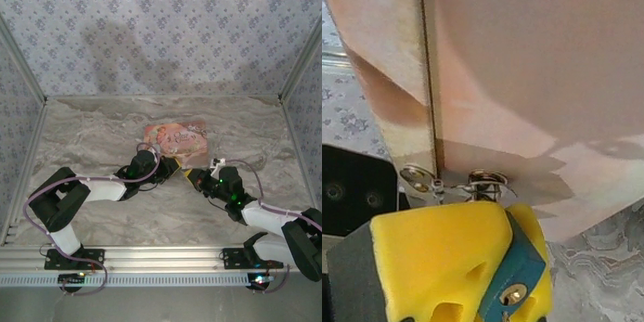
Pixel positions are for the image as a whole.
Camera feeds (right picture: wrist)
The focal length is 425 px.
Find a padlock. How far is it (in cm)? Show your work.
Location: (519, 265)
Edges: (498, 268), (538, 280)
Apparent size = √((538 - 498)² + (280 - 268)²) = 42 px
Actual size ≈ 1.2 cm
Depth = focal length · actual size / apparent size = 425 · 1.2 / 42 = 12.1 cm
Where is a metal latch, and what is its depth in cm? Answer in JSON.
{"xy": [487, 181], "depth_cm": 12.9}
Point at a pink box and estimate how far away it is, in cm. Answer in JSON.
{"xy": [627, 59], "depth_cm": 6.7}
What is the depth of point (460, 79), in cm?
7.5
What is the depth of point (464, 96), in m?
0.081
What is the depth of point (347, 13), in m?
0.057
